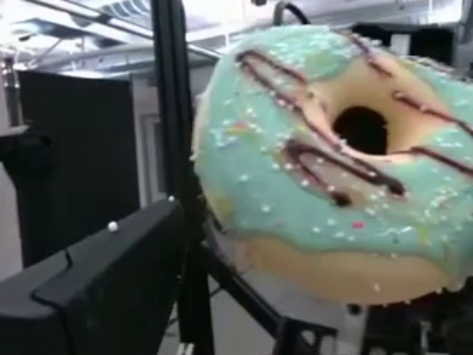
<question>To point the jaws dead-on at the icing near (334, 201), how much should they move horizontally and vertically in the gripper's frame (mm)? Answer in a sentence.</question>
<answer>Before approaching the icing, the arm must first move 3 mm to the left and 9 mm up.</answer>
